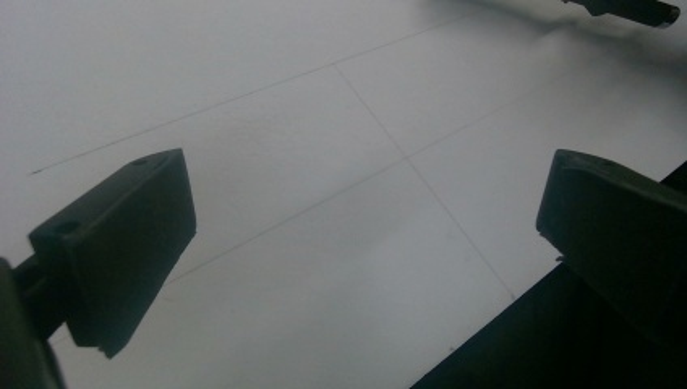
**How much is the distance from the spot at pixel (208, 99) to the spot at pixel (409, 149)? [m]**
0.137 meters.

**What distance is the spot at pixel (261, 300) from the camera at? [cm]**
18.0 centimeters.

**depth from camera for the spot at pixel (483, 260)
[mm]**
210 millimeters.

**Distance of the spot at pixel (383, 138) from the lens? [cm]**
23.7 centimeters.

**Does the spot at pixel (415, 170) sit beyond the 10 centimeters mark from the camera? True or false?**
True.

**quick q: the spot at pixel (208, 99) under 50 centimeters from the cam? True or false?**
True.

